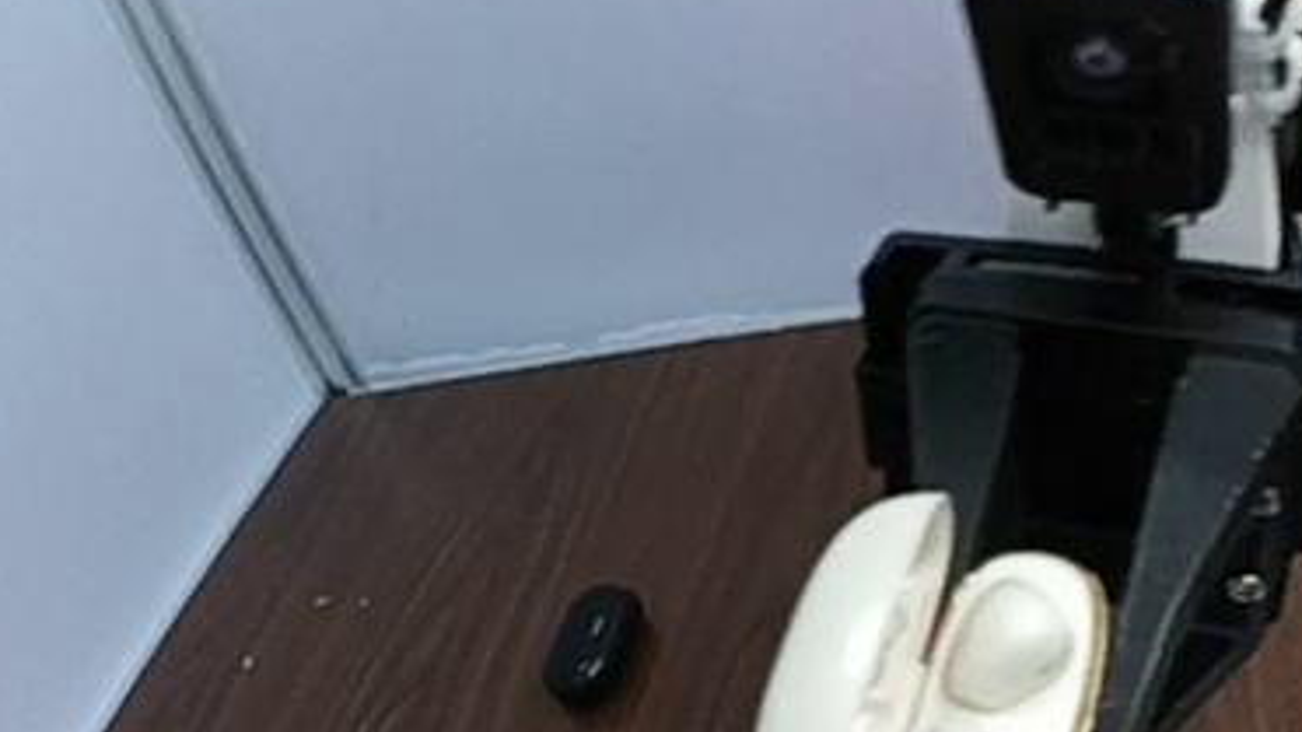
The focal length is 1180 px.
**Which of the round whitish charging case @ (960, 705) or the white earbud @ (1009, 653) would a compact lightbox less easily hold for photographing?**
the round whitish charging case

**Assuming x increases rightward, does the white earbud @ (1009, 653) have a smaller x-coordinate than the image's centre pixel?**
no

